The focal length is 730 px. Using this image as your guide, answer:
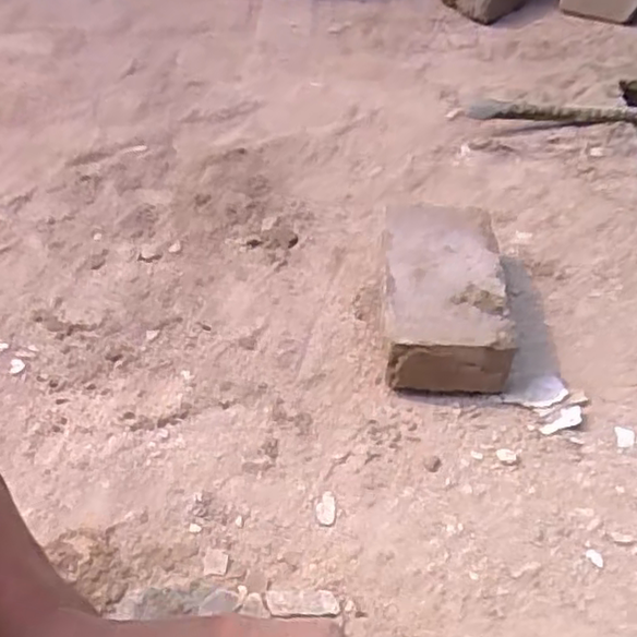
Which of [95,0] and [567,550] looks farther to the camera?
[95,0]

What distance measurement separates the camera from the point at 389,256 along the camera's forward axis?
689 millimetres

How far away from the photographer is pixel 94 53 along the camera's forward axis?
1210 mm

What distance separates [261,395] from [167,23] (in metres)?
0.843

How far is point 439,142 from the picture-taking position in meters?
0.927

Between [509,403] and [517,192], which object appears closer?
[509,403]

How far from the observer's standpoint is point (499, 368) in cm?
60.5

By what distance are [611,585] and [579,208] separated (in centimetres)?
46.1

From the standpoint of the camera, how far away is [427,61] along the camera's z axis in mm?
1120

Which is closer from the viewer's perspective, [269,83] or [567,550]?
[567,550]

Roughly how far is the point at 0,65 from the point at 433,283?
0.864 metres

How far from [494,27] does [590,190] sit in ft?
1.404

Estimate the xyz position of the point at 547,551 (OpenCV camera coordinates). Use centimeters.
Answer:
(16.5, 16.9, 52.0)

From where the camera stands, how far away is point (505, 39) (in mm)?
1137

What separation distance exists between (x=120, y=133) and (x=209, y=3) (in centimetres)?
39.9

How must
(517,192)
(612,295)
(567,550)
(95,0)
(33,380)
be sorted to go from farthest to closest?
(95,0), (517,192), (612,295), (33,380), (567,550)

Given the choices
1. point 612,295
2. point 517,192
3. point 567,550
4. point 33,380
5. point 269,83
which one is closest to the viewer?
point 567,550

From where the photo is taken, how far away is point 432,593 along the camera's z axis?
496 mm

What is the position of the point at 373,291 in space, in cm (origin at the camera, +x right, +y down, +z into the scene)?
(5.3, -2.4, 72.1)

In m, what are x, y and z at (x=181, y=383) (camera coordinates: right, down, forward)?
(-0.122, 0.059, 0.643)

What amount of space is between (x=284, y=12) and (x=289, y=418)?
2.866ft

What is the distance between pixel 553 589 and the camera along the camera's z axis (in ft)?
1.641

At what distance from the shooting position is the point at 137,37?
3.986ft
